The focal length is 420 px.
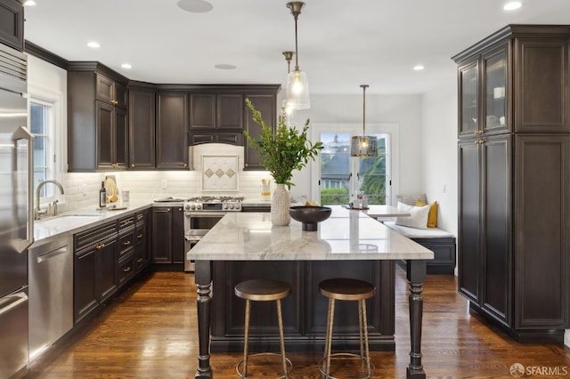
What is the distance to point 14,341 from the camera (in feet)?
9.00

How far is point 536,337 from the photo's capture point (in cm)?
354

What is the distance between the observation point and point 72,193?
5012mm

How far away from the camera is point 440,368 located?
3064 mm

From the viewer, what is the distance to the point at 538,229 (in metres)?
3.52

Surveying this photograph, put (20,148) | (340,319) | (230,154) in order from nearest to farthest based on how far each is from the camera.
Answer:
(20,148) < (340,319) < (230,154)

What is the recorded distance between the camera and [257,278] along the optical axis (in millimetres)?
3215

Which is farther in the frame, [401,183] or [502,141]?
[401,183]

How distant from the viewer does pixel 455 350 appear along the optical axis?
339 centimetres

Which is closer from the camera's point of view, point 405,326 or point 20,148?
point 20,148

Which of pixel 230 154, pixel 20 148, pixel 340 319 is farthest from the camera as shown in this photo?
pixel 230 154

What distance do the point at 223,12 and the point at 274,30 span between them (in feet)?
1.92

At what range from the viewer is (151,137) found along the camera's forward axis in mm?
6238

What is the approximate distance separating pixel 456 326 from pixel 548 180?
153 cm

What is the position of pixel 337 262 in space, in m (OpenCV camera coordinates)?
(0.41, 0.57, 3.29)

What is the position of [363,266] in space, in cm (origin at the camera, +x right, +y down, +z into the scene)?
(61, 60, 329)

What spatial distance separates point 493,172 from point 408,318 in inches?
62.4

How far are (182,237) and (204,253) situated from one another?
12.1 feet

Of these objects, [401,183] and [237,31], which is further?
[401,183]

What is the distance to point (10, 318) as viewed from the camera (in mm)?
2678

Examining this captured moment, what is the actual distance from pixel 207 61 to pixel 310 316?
10.3 feet

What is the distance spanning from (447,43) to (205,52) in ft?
8.08

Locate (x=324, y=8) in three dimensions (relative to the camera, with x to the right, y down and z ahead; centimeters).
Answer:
(31, -140, 326)
